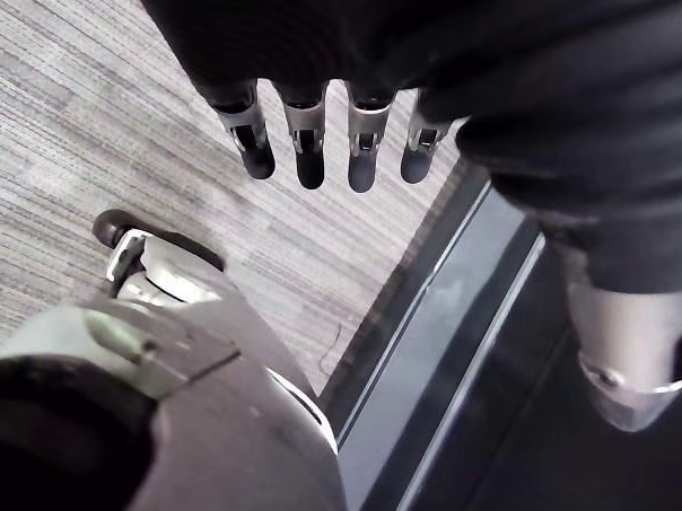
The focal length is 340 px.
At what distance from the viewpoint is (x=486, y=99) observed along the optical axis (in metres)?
0.06

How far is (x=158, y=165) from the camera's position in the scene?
0.51 metres

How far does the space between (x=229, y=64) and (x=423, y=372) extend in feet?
1.81

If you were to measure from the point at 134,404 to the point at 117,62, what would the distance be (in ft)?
1.79

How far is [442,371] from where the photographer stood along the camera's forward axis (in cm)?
56.7

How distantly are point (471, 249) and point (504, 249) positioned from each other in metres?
0.07

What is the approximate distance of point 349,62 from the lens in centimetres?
7.5

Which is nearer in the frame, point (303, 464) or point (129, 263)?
point (303, 464)

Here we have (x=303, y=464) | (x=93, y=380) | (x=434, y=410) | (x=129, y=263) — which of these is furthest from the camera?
(x=434, y=410)

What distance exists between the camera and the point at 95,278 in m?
0.50

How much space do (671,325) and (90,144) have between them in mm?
605

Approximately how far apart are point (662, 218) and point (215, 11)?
0.09m

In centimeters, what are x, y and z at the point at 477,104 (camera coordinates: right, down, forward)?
(2.5, -2.8, 6.4)

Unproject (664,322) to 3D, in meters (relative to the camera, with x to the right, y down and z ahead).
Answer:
(0.076, 0.016, 0.079)

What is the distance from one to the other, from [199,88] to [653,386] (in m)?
0.15

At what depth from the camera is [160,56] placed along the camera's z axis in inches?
19.76

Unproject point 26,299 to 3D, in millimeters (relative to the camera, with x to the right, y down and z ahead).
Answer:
(-430, 61, 478)

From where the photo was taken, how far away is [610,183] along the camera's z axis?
0.196 ft

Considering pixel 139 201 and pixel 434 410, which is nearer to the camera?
pixel 139 201

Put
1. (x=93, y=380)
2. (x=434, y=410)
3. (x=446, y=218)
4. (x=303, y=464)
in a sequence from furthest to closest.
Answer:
(x=446, y=218) > (x=434, y=410) > (x=303, y=464) > (x=93, y=380)

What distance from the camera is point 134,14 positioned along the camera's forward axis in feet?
1.59

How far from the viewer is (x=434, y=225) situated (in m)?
0.68
